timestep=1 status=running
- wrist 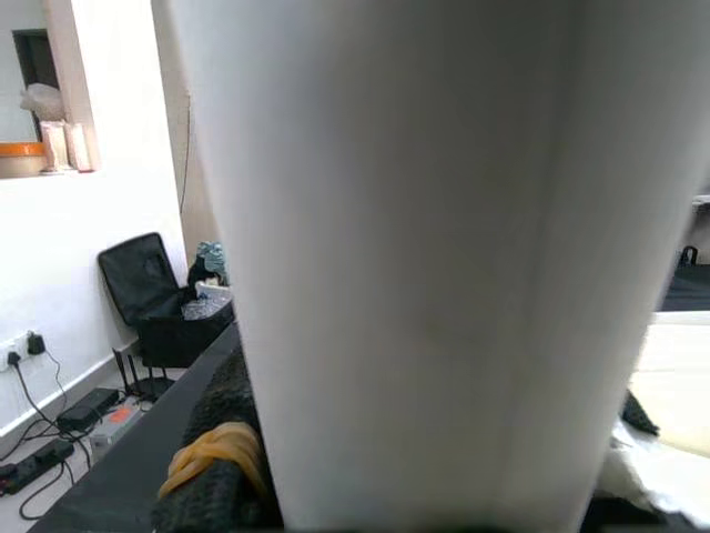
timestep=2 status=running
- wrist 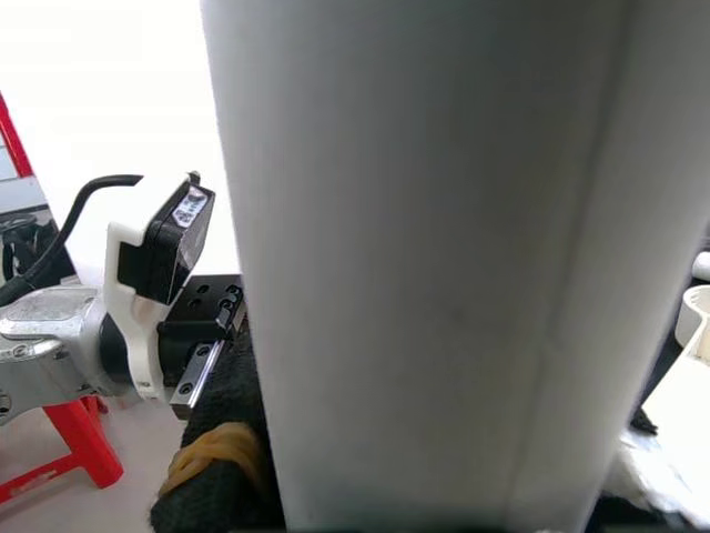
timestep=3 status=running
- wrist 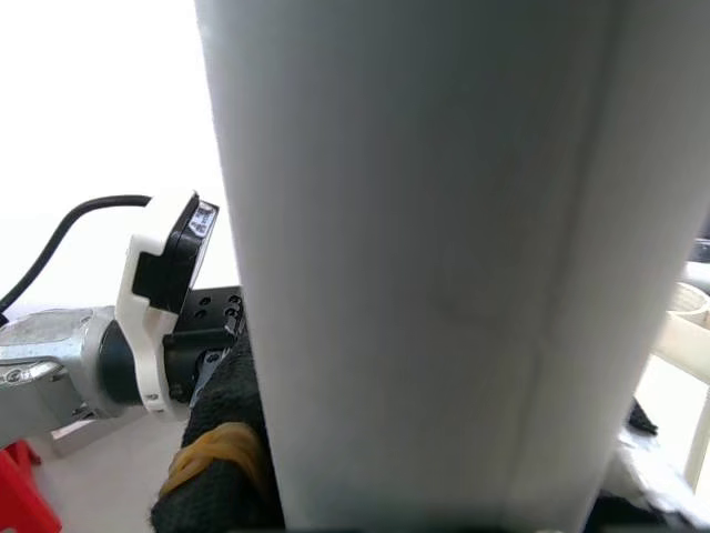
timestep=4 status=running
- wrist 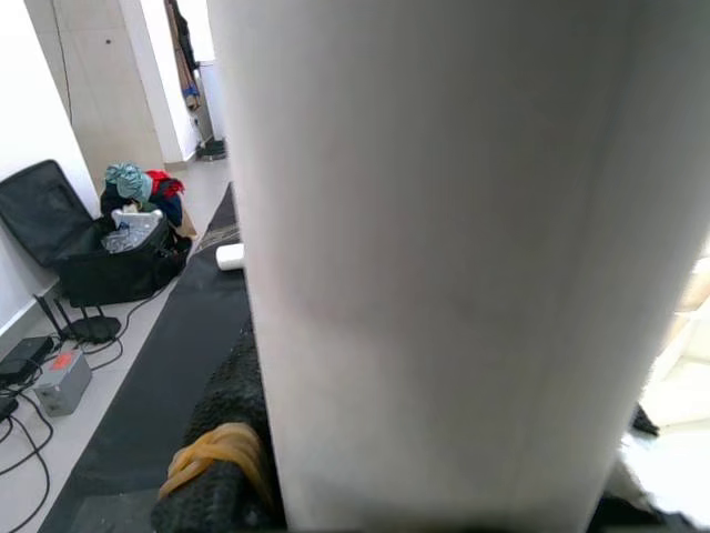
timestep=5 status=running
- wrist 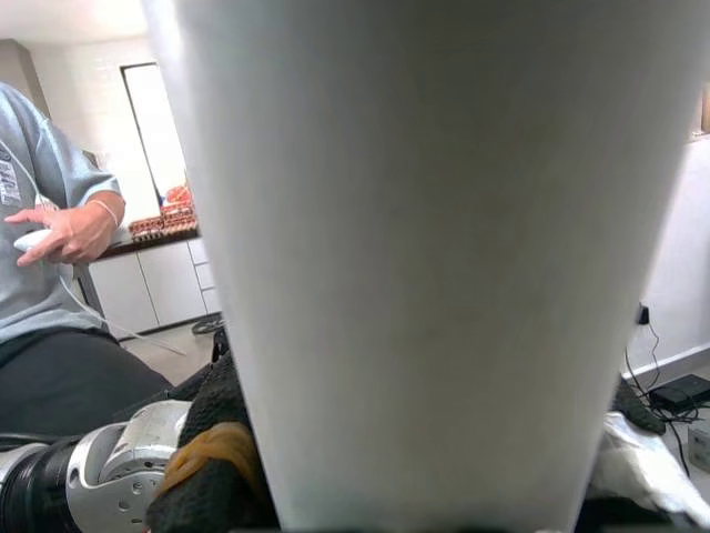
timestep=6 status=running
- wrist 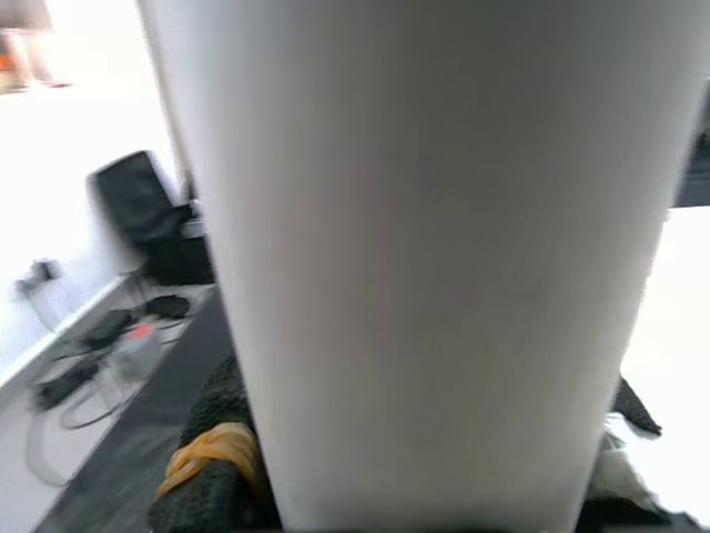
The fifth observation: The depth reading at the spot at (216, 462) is 68 millimeters.
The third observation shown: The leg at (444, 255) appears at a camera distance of 45 millimeters.
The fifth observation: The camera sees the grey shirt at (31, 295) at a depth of 794 millimeters.
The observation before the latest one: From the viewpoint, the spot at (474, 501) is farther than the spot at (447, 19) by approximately 21 millimeters.
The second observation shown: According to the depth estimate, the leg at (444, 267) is 47 millimeters from the camera.
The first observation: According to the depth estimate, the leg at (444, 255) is 46 millimeters from the camera.
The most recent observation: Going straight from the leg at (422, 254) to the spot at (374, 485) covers 35 millimeters.
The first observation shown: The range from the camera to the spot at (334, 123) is 45 millimeters.
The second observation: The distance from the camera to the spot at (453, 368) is 52 millimeters.
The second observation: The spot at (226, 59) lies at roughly 48 millimeters from the camera.
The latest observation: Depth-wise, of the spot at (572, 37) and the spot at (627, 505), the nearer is the spot at (572, 37).
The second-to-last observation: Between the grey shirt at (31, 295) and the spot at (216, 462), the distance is 919 millimeters.
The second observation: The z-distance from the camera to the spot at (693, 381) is 342 millimeters.
